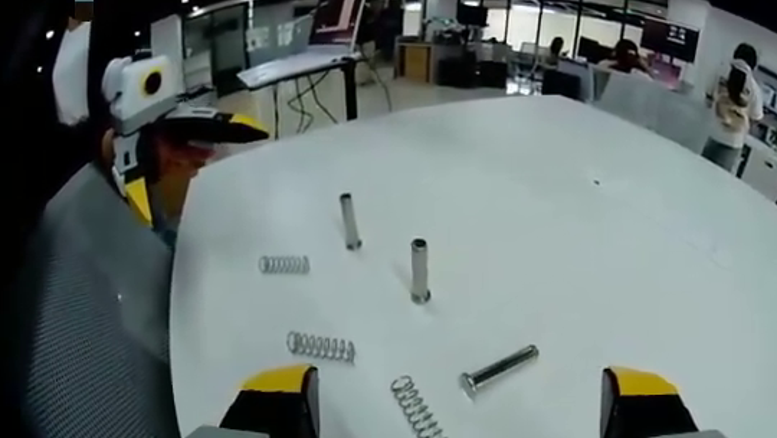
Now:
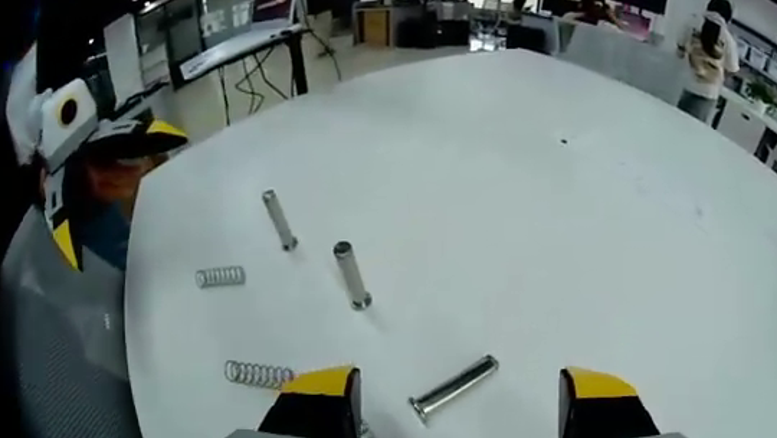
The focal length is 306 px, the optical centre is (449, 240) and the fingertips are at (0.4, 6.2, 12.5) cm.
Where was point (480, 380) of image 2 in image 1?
[523, 365]
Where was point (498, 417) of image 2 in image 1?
[537, 399]
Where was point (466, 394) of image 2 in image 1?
[510, 376]
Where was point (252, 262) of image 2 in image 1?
[316, 256]
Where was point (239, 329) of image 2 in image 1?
[301, 309]
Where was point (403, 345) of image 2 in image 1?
[457, 332]
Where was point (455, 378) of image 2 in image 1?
[502, 361]
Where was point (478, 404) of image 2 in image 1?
[520, 385]
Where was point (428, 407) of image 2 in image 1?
[478, 383]
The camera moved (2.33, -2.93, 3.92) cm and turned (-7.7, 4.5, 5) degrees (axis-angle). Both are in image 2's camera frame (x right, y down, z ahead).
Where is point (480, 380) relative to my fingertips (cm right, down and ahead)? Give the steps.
Match in image 1: (523, 365)
Lens distortion: small
With the camera's turn undone = (523, 365) rotated by (7.7, -4.5, -5) degrees = (504, 312)
Disparity in y = 312 − 380 = -68 px
Pixels from centre = 312 − 240 = 72 px
Depth = (focal length × move down − pixels from centre × move ahead) ÷ disparity = (306 × (-2.93) − 72 × 3.92) ÷ (-68) = (-896.58 − 282.24) ÷ (-68) = -1178.82 ÷ (-68) = 17.3 cm
Right of the camera ≈ 1.9 cm
Down from the camera ≈ 8.6 cm
From the fingertips = (right, down, depth) − fingertips = (1.9, 8.6, 17.3) − (0.4, 6.2, 12.5) = (1.5, 2.4, 4.8) cm
Would closing now pinch that exact spot? no
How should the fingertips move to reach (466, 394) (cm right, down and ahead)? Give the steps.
Match in image 1: (510, 376)
Lens distortion: small
With the camera's turn undone = (510, 376) rotated by (7.7, -4.5, -5) degrees = (492, 324)
Disparity in y = 324 − 394 = -70 px
Pixels from centre = 324 − 240 = 84 px
Depth = (focal length × move down − pixels from centre × move ahead) ÷ disparity = (306 × (-2.93) − 84 × 3.92) ÷ (-70) = (-896.58 − 329.28) ÷ (-70) = -1225.86 ÷ (-70) = 17.5 cm
Right of the camera ≈ 1.1 cm
Down from the camera ≈ 9.6 cm
From the fingertips = (right, down, depth) − fingertips = (1.1, 9.6, 17.5) − (0.4, 6.2, 12.5) = (0.7, 3.4, 5.0) cm
Would closing now pinch that exact spot? no
